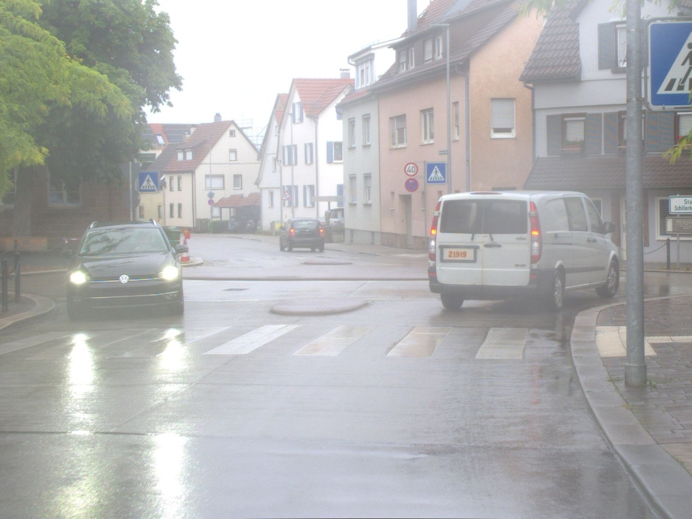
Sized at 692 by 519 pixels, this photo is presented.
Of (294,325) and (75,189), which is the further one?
(75,189)

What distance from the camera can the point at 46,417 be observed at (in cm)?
1175

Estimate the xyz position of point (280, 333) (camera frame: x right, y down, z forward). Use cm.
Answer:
(-83, 93, 1884)

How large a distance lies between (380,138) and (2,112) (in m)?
48.1

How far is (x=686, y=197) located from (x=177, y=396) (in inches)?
1185

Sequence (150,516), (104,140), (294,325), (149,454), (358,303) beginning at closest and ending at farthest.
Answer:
(150,516) → (149,454) → (294,325) → (358,303) → (104,140)

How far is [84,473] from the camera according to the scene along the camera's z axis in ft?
29.4

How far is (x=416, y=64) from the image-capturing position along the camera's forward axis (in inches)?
2505

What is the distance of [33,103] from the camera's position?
2421cm

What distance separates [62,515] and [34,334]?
12407 mm

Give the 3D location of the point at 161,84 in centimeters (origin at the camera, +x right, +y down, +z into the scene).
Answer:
(-597, -561, 4804)

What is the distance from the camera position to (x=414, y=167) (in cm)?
5823

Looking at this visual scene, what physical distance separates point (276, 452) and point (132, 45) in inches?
1409

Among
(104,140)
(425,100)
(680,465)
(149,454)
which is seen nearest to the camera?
(680,465)

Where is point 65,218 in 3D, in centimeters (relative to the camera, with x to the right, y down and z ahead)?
(-945, -138, 5012)

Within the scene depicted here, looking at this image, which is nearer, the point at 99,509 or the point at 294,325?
the point at 99,509

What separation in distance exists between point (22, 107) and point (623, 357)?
38.2 ft

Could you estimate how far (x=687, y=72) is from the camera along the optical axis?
12980 mm

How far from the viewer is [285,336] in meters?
18.3

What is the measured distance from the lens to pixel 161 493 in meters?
8.34

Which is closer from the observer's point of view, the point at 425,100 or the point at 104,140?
the point at 104,140

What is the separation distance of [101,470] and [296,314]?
12.9m

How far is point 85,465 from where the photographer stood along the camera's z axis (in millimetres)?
9244
